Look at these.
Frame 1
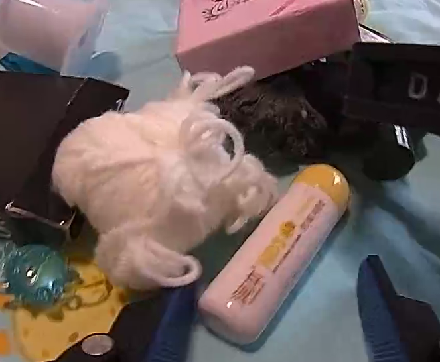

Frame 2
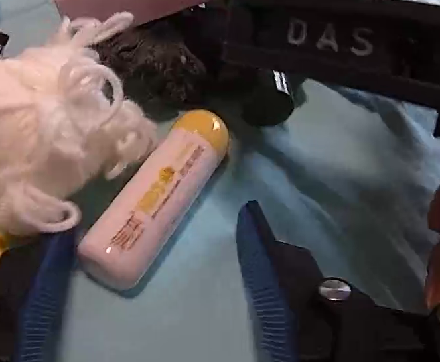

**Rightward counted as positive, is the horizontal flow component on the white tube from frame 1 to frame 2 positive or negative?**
negative

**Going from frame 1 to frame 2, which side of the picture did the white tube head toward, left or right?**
left

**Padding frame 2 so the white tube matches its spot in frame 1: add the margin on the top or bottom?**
top

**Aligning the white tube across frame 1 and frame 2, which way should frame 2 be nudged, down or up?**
down

